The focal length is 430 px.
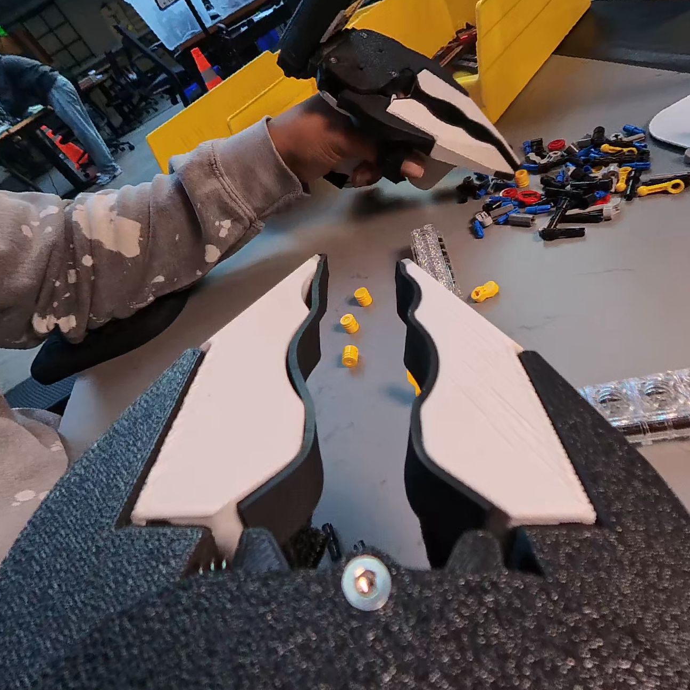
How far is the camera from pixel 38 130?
3966mm

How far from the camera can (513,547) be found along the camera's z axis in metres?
0.07

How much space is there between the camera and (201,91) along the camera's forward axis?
2.73 m

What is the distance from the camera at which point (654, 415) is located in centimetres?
15.3

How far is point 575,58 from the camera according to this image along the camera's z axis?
1.300ft

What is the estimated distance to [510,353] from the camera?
0.09m

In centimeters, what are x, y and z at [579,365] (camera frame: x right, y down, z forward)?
(11.1, 0.8, 19.8)

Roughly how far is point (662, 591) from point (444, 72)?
1.145 ft

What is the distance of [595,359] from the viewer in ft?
0.64

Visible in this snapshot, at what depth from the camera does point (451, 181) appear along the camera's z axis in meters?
0.35

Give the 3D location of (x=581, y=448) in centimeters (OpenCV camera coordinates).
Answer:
(4.1, 1.7, 7.3)

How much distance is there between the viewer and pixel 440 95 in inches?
11.54

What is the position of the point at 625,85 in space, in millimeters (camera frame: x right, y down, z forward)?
(235, -218, 326)

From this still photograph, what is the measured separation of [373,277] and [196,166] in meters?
0.18
